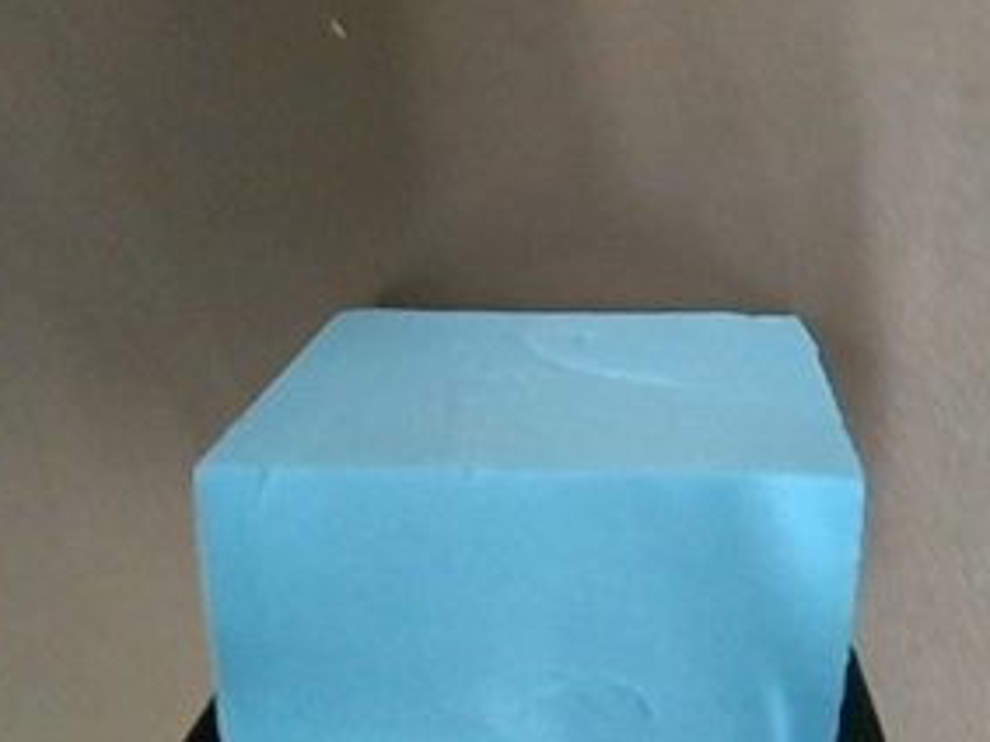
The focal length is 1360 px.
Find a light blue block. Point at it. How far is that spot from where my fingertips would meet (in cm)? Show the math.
Where the fingertips would meet: at (545, 708), depth ≈ 16.4 cm
Light blue block: at (529, 561), depth ≈ 11.7 cm
Forward = object depth - fingertip depth = 11.7 - 16.4 = -4.7 cm
Right of the fingertips ≈ 0.2 cm
Down from the fingertips ≈ -3.0 cm
Distance = sqrt(forward^2 + right^2 + down^2) = sqrt((-4.7)^2 + 0.2^2 + (-3.0)^2) = 5.6 cm
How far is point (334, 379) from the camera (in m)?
0.143
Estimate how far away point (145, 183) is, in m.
0.179
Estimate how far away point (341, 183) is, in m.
0.177
